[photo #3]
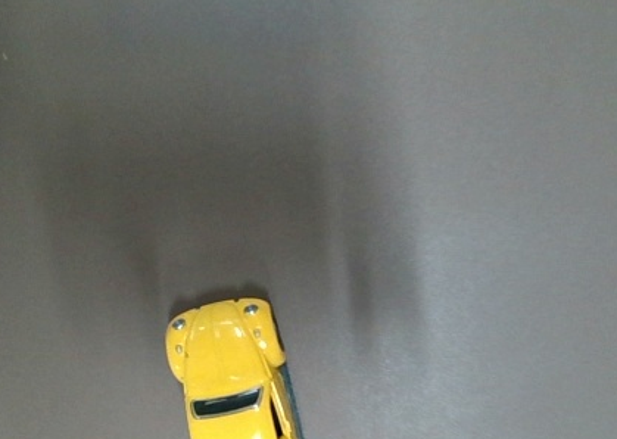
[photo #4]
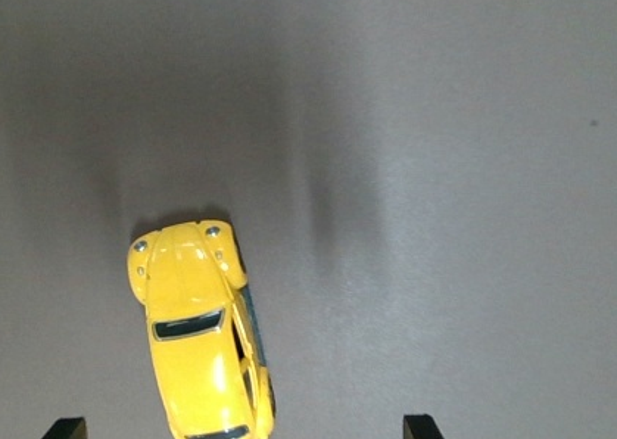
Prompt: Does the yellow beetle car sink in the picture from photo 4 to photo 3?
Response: Yes.

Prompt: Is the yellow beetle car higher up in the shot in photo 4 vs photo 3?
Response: Yes.

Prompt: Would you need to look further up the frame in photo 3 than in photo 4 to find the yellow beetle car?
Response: No.

